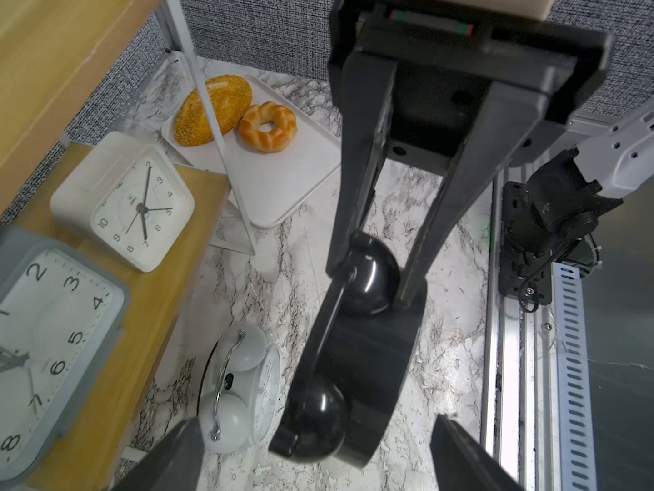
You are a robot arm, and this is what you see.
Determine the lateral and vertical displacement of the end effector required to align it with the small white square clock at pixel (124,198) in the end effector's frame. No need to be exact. left by 0.15 metres / up by 0.02 metres
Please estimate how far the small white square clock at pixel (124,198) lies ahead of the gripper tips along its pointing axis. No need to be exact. 0.17 metres
